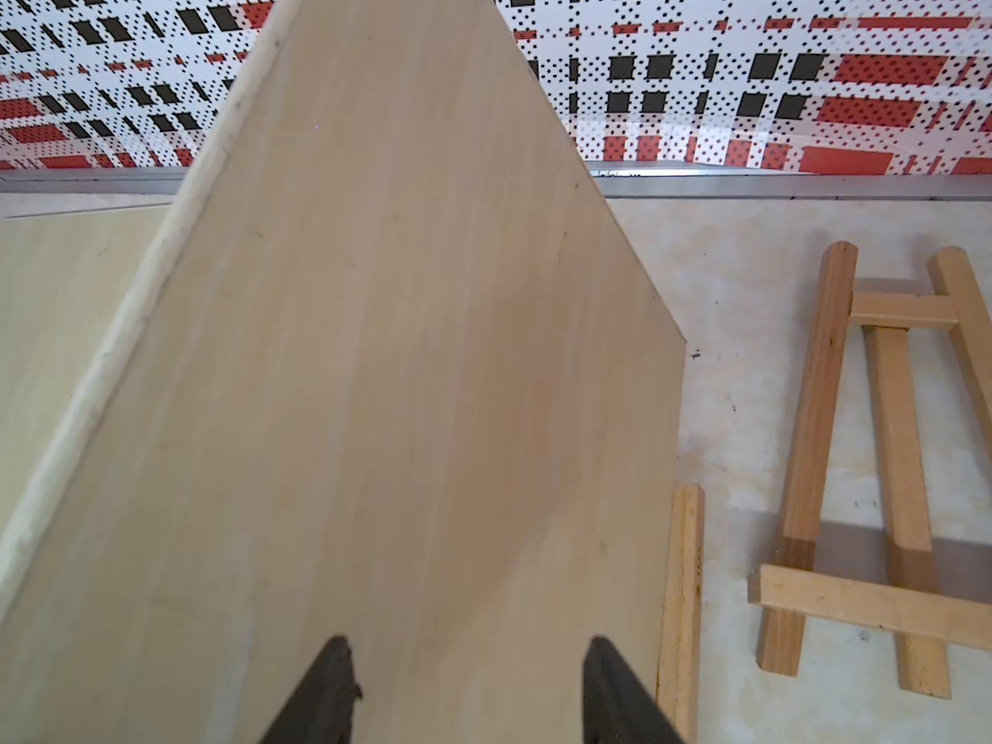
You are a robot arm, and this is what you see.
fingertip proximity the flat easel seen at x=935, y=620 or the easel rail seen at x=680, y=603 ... the easel rail
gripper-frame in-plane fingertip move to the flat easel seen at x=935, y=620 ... 24.6 cm right, then 14.9 cm down
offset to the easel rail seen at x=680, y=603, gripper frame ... 12.1 cm right, then 15.7 cm down, then 15.4 cm forward
